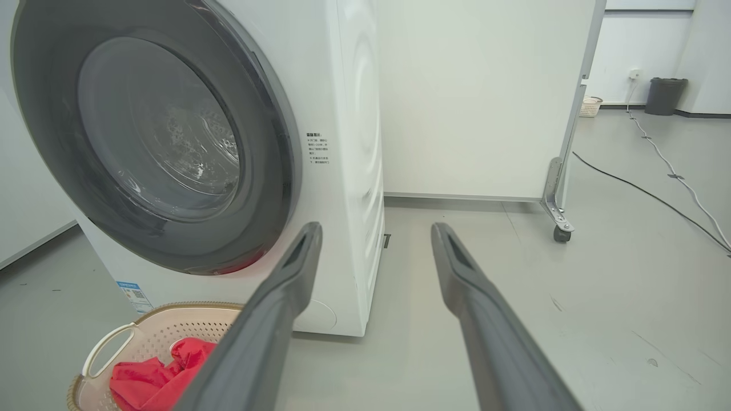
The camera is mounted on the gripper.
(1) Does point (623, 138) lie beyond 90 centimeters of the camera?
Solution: yes
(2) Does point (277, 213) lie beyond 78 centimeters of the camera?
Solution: no
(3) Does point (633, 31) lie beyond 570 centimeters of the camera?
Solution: no
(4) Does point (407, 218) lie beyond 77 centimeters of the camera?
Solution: yes
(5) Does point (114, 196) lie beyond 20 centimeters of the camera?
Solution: yes
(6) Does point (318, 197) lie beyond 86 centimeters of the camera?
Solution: no
